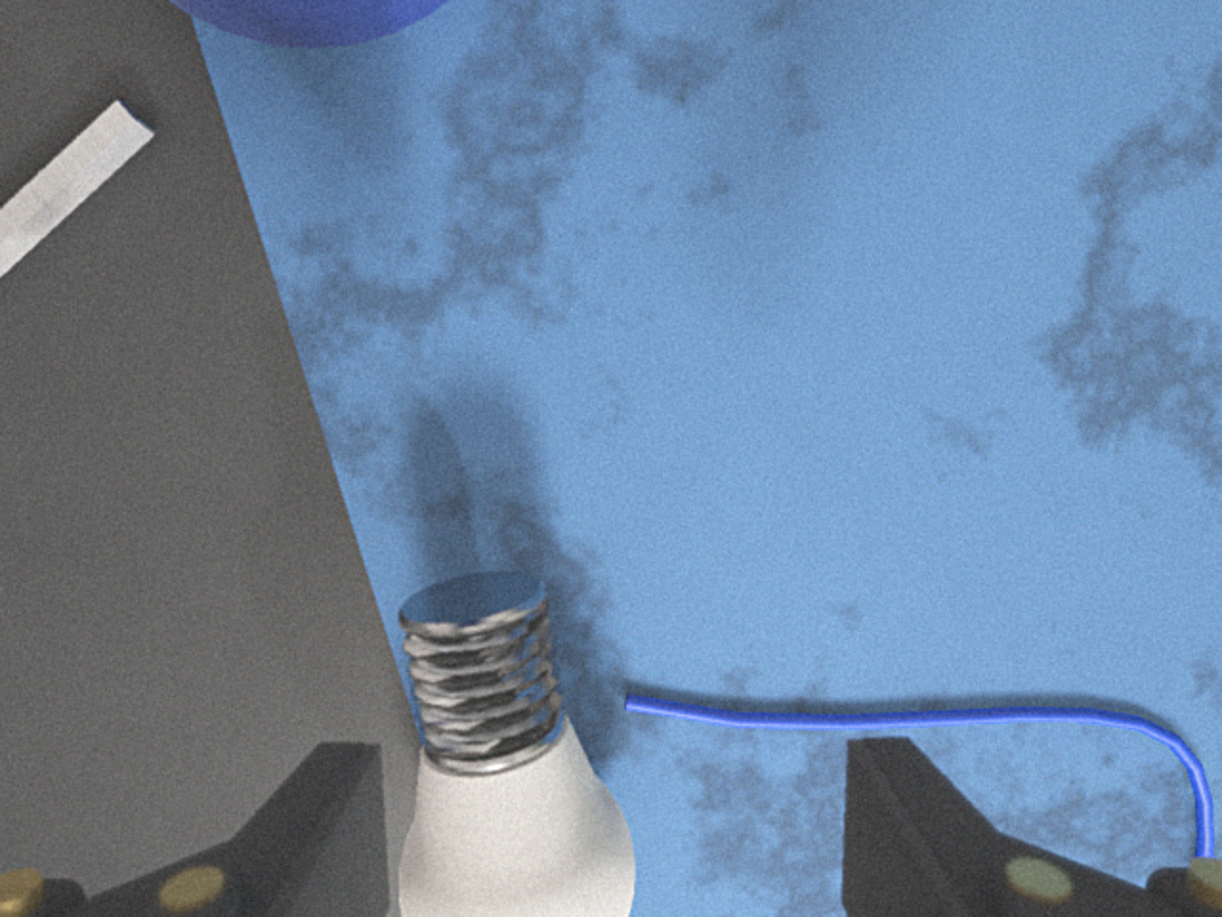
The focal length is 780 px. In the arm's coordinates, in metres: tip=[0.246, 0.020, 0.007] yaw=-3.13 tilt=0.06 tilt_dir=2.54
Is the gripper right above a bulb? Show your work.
Bulb: at (503, 765)
Where the gripper would land: (598, 614)
Gap right in the image ≈ -0.017 m
Gap up in the image ≈ -0.012 m
Image right, in the arm's axes = (cos(yaw), sin(yaw)) = (cos(-3.13), sin(-3.13)) = (-1.000, -0.012)
Image up, in the arm's axes = (-sin(yaw), cos(yaw)) = (0.012, -1.000)
Move = gap right * image right + gap up * image up = -0.017 * (-1.000, -0.012) + (-0.012) * (0.012, -1.000) = (0.017, 0.012) m
New position = tip + move = (0.246, 0.020) + (0.017, 0.012) = (0.263, 0.032) m
Length of the move = sqrt(0.017^2 + 0.012^2) = 0.021 m
Lined up (within 0.02 m)? 0.021 >= 0.02, so no
